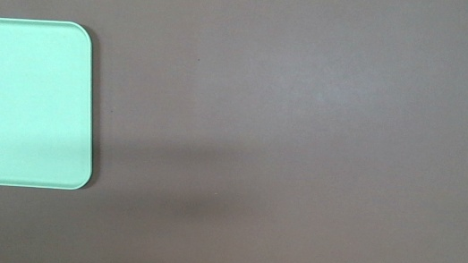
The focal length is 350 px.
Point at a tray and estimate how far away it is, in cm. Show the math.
Position in the image: (23, 70)
Edge pixels: (24, 20), (24, 185)
Size in pixels = 185 − 20 = 165 px
Actual size ≈ 26.6 cm
Distance from the camera = focal length × actual size / size in pixels = 350 × 26.6 / 165 = 56.4 cm
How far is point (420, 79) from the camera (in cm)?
53.6
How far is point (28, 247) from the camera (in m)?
0.593
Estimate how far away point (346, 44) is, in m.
0.532
